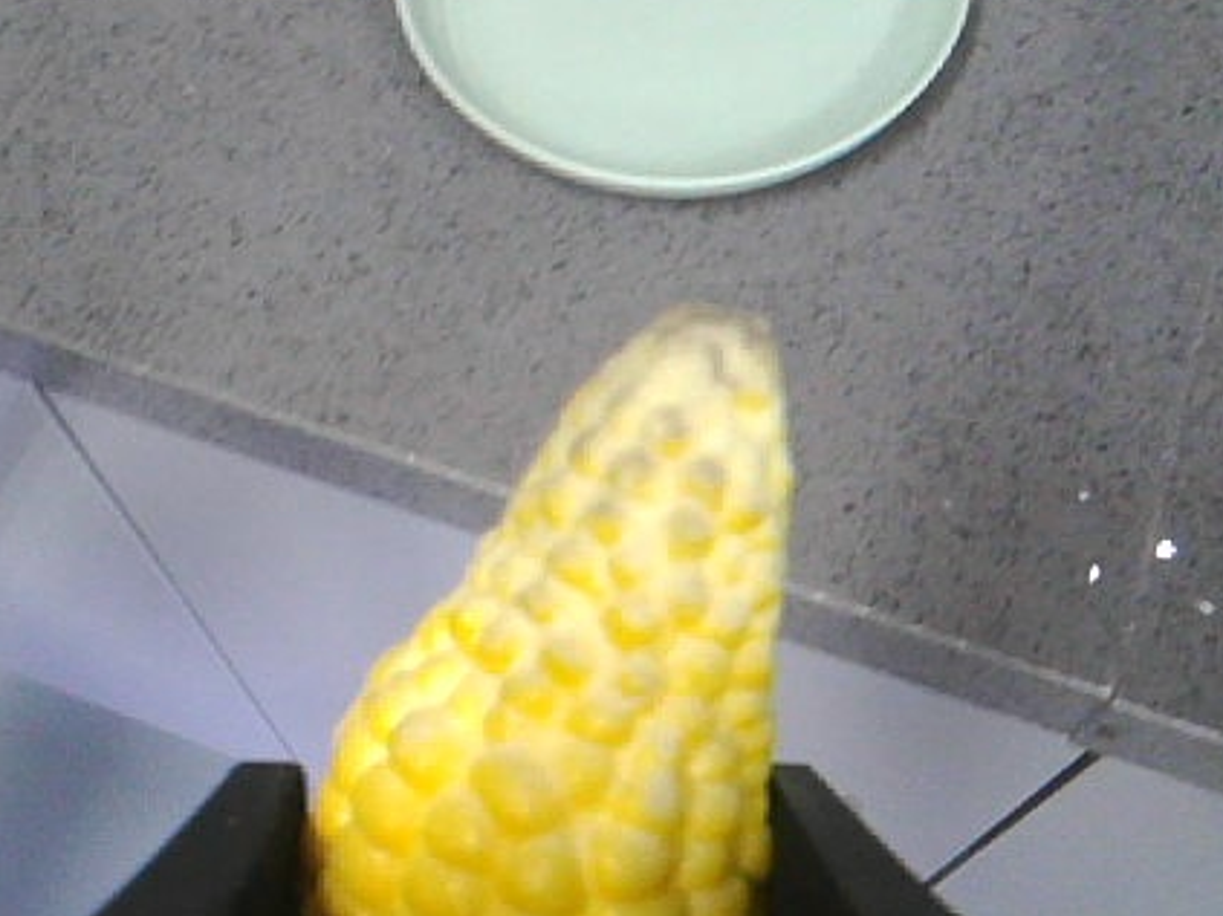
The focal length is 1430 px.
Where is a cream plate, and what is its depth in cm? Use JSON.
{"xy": [666, 30], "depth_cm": 51.1}
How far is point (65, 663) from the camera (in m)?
1.082
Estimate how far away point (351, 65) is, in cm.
51.9
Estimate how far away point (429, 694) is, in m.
0.104
